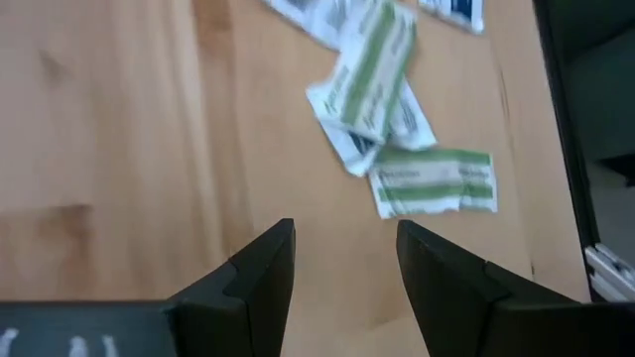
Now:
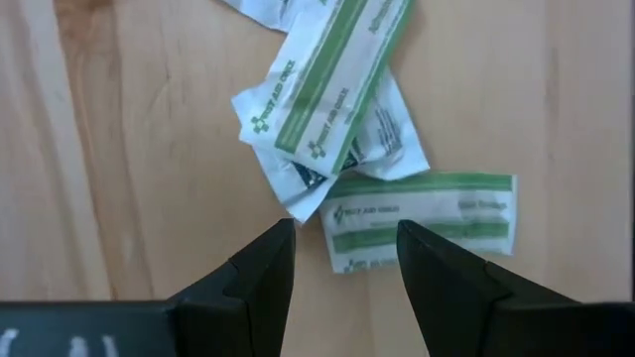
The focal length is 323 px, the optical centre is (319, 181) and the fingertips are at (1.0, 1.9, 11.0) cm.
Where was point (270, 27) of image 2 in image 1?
[330, 47]
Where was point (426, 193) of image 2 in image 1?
[436, 163]
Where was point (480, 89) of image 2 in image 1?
[461, 94]
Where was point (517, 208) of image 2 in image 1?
[495, 177]
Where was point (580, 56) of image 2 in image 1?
[516, 75]
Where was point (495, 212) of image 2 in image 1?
[482, 179]
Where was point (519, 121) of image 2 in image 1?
[487, 116]
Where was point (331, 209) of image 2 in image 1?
[375, 171]
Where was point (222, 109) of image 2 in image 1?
[301, 99]
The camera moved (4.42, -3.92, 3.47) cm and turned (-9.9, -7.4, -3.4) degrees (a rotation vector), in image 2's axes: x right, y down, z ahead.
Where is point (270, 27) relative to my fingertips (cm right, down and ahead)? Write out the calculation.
In image 1: (330, 47)
Lens distortion: small
Without the rotation = (330, 47) rotated by (9.9, 7.4, 3.4) degrees = (386, -25)
Disparity in x = 386 - 270 = 116 px
Pixels from centre = 386 - 319 = 67 px
Depth = (focal length · move right - pixels from centre · move ahead) / disparity = (323 · 4.42 - 67 · 3.47) / 116 = (1427.66 - 232.49) / 116 = 1195.17 / 116 = 10.3 cm
Right of the camera = (x - centre x) · depth / focal length = (270 - 319) · 10.3 / 323 = -1.6 cm
Down from the camera = (y - centre y) · depth / focal length = (27 - 181) · 10.3 / 323 = -4.9 cm
Offset = (right, down, depth) - fingertips = (-1.6, -4.9, 10.3) - (1.0, 1.9, 11.0) = (-2.6, -6.8, -0.7) cm
Would the fingertips close on that exact spot? no
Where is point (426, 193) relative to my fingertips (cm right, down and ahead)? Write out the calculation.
In image 1: (436, 163)
Lens distortion: small
Without the rotation = (436, 163) rotated by (9.9, 7.4, 3.4) degrees = (492, 112)
Disparity in y = 112 - 193 = -81 px
Pixels from centre = 112 - 181 = -69 px
Depth = (focal length · move down - pixels from centre · move ahead) / disparity = (323 · (-3.92) - (-69) · 3.47) / (-81) = (-1266.16 - (-239.43)) / (-81) = -1026.73 / (-81) = 12.7 cm
Right of the camera = (x - centre x) · depth / focal length = (426 - 319) · 12.7 / 323 = 4.2 cm
Down from the camera = (y - centre y) · depth / focal length = (193 - 181) · 12.7 / 323 = 0.5 cm
Offset = (right, down, depth) - fingertips = (4.2, 0.5, 12.7) - (1.0, 1.9, 11.0) = (3.2, -1.4, 1.7) cm
Would the fingertips close on that exact spot? no
